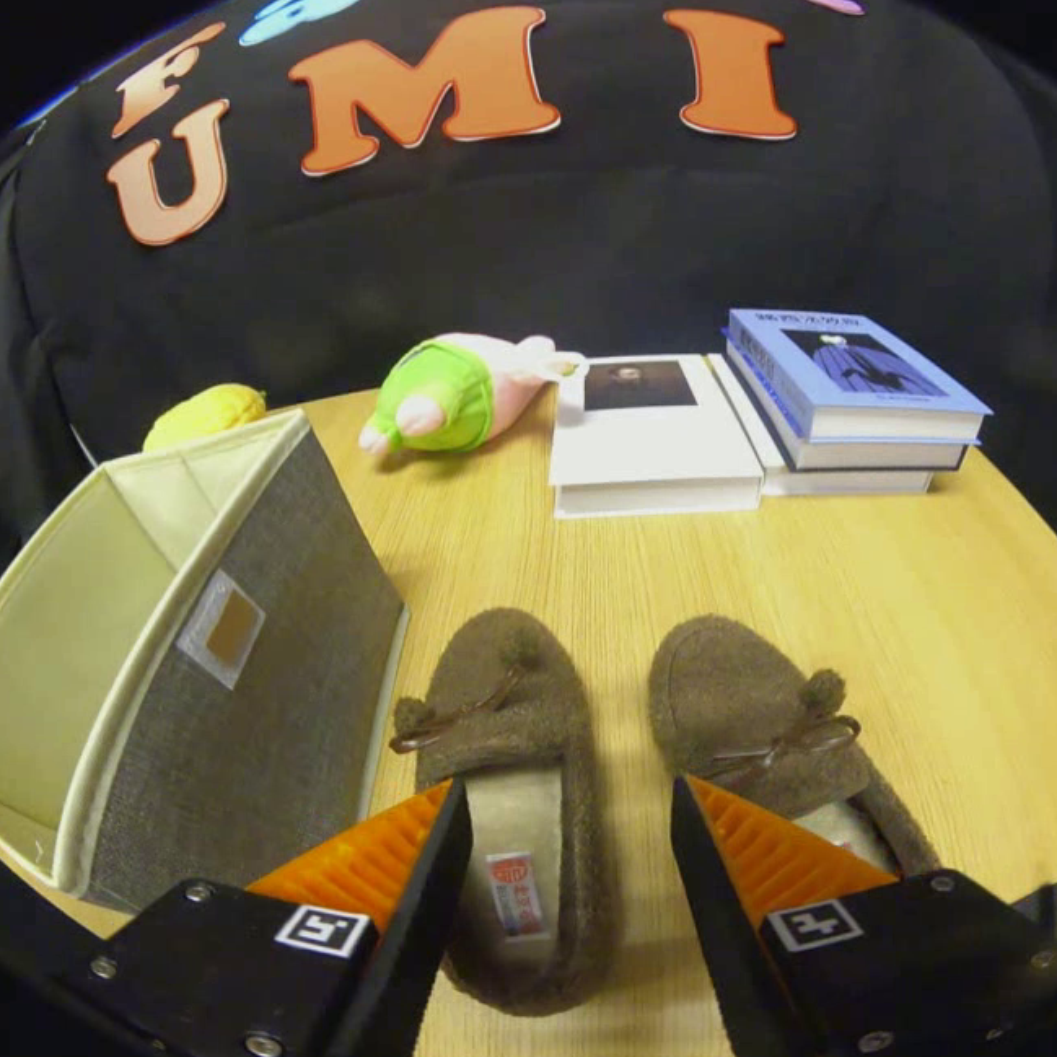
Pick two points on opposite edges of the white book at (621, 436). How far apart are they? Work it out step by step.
Real size ~ 16.3 cm
Opposite edges: (552, 439), (743, 431)
Size in the image = sqrt((743 - 552)**2 + (439 - 431)**2) = 191 px
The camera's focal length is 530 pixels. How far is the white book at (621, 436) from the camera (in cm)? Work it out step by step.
Distance from the camera = focal length * real size / size in the image = 530 * 16.3 / 191 = 45.2 cm
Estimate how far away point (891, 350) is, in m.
0.401
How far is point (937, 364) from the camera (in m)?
0.632
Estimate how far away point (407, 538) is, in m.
0.425
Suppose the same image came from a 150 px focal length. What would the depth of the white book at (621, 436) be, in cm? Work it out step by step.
Distance from the camera = focal length * real size / size in the image = 150 * 16.3 / 191 = 12.8 cm
